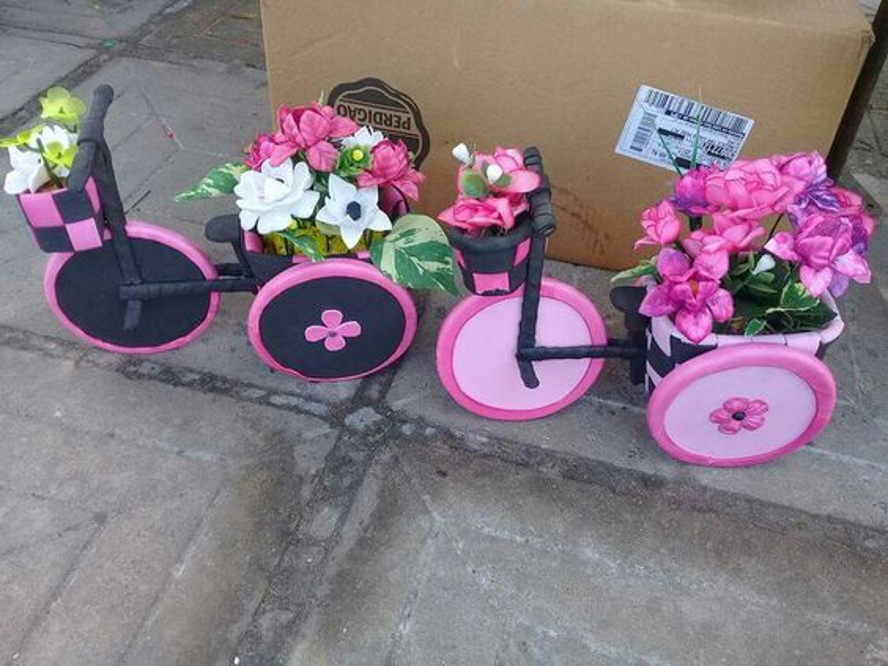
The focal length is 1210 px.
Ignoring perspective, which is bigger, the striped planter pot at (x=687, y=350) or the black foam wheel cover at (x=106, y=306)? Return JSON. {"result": "striped planter pot"}
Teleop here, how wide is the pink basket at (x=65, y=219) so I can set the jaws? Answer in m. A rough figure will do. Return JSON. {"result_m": 0.07}
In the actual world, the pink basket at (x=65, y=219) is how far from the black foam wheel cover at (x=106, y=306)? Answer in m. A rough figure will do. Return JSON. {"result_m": 0.13}
